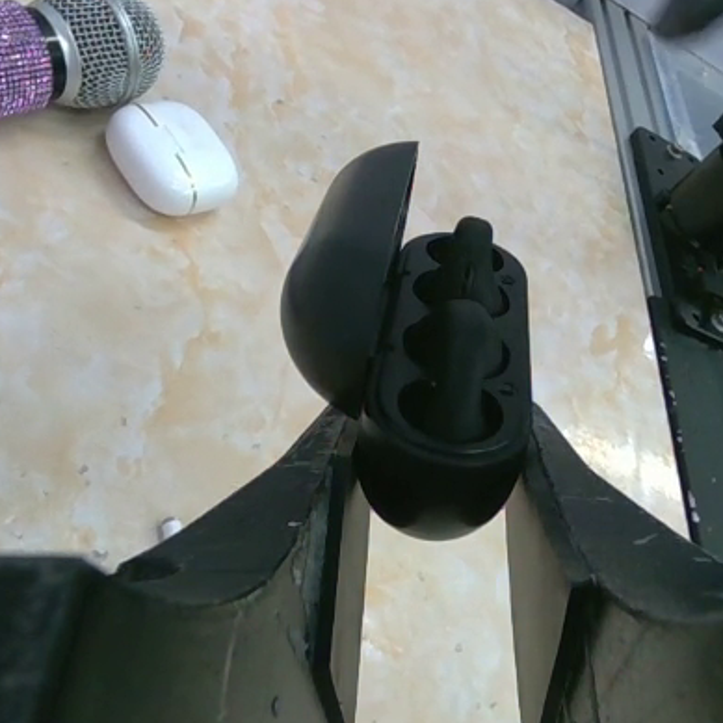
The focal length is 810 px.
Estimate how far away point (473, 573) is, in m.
0.314
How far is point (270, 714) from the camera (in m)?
0.073
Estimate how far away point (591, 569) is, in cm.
8.2
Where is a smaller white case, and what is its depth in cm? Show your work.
Location: (173, 158)
Endpoints: (136, 104), (208, 211)
Apparent size = √((208 - 136)² + (211 - 104)²) = 129 px
True size ≈ 5.2 cm
Distance = focal length · true size / apparent size = 810 · 5.2 / 129 = 32.7 cm
